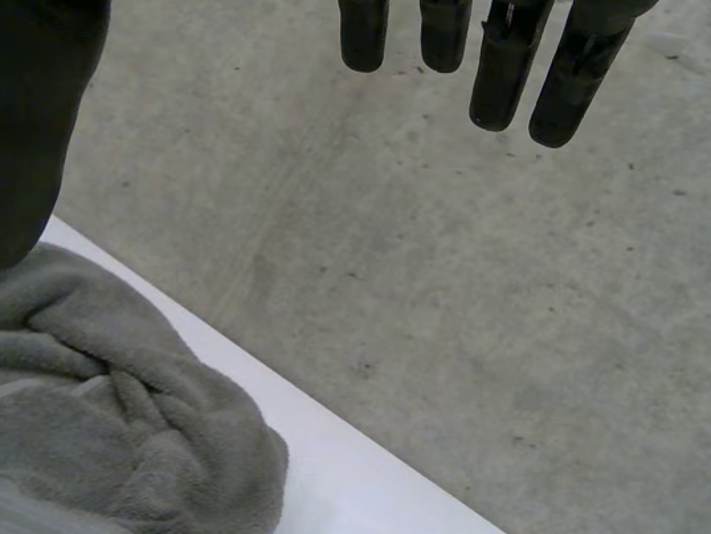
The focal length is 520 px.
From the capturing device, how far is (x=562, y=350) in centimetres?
61.8

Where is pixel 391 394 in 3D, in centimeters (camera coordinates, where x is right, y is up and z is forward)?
(4.5, -16.1, 66.8)

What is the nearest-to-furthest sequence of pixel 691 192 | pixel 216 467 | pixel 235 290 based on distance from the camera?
pixel 216 467
pixel 691 192
pixel 235 290

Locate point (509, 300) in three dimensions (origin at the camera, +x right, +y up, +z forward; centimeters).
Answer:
(18.2, -3.9, 62.6)

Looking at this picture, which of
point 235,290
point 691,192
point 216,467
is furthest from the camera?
point 235,290

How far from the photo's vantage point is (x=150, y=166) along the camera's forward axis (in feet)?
2.345

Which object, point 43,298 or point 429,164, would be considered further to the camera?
point 429,164

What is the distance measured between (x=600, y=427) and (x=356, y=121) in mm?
466

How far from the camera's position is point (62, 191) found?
74.9 centimetres

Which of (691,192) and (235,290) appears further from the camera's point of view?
(235,290)

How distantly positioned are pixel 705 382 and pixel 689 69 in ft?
1.125

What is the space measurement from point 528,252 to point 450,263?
9.1cm

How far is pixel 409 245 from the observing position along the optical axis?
0.646 m

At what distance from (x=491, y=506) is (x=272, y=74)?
610 mm

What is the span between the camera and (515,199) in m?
0.614

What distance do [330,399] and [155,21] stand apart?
1.843 feet

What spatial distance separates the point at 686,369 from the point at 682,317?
5.8 centimetres

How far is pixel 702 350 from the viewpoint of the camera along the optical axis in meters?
0.585

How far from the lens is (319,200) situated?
66.6 centimetres

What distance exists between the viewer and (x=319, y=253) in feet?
2.206

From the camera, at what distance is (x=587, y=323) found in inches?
23.98

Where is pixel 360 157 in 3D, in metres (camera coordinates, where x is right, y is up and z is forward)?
(0.006, 0.137, 0.650)
